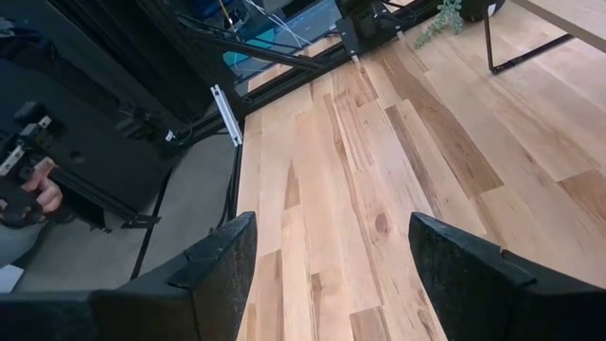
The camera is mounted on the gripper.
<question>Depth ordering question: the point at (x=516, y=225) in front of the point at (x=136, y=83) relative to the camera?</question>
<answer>yes</answer>
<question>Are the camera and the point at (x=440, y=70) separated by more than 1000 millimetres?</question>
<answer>no</answer>
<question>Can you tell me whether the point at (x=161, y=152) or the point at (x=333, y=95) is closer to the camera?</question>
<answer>point at (x=333, y=95)</answer>
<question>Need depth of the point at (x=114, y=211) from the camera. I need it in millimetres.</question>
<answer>2254</answer>
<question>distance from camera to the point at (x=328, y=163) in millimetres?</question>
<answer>533</answer>
